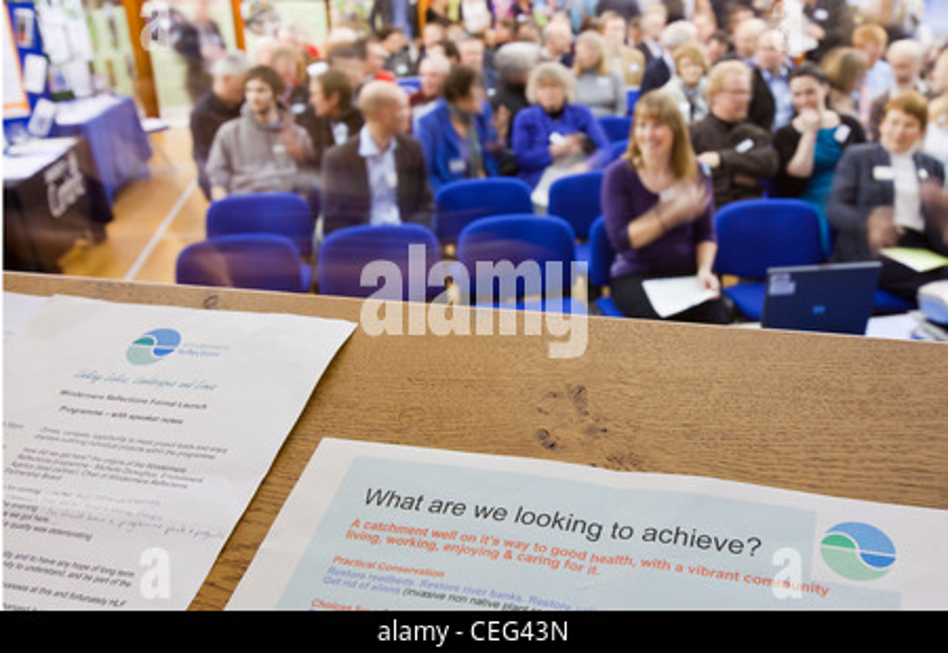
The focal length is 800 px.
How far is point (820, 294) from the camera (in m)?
2.080
